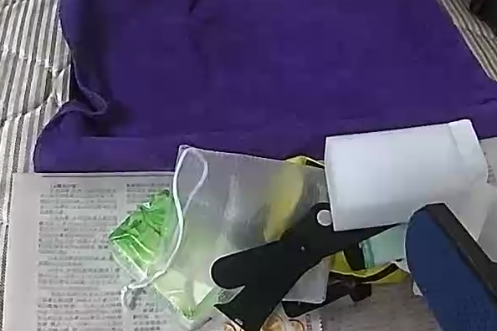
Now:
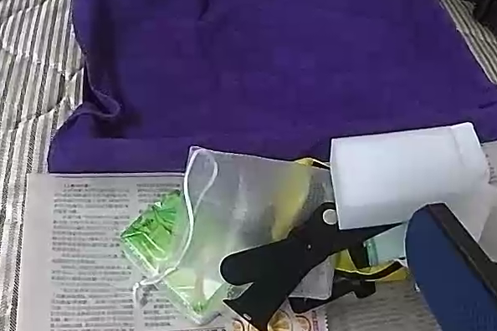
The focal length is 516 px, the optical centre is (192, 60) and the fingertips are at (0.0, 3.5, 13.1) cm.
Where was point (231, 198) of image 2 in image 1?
[221, 198]
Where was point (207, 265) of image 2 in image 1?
[197, 268]
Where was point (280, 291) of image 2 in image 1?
[273, 294]
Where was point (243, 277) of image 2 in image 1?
[235, 281]
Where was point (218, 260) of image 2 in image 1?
[209, 263]
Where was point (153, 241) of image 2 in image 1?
[142, 243]
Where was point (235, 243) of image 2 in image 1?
[226, 245]
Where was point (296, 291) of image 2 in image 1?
[290, 294]
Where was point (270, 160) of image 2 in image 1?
[262, 159]
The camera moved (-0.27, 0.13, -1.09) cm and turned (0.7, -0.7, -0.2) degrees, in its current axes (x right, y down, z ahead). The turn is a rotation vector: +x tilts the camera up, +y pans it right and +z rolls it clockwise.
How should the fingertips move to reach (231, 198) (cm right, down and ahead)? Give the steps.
Match in image 1: (221, 198)
Lens distortion: small
Without the rotation = (221, 198) rotated by (-0.7, 0.7, 0.2) degrees = (227, 205)
Parallax in y = 205 − 198 = 7 px, too small to triangulate
Depth by eye ≈ 31.1 cm
Right of the camera ≈ 2.4 cm
Down from the camera ≈ 8.6 cm
From the fingertips = (right, down, depth) − fingertips = (2.4, 8.6, 31.1) − (0.0, 3.5, 13.1) = (2.4, 5.1, 18.0) cm
Is that point where the fingertips would close? no
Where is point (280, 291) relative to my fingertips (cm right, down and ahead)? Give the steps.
Match in image 1: (273, 294)
Lens distortion: too large to triangulate
Depth by eye ≈ 27.5 cm
Right of the camera ≈ 5.1 cm
Down from the camera ≈ 13.4 cm
From the fingertips = (right, down, depth) − fingertips = (5.1, 13.4, 27.5) − (0.0, 3.5, 13.1) = (5.1, 9.9, 14.4) cm
Is that point where the fingertips would close? no
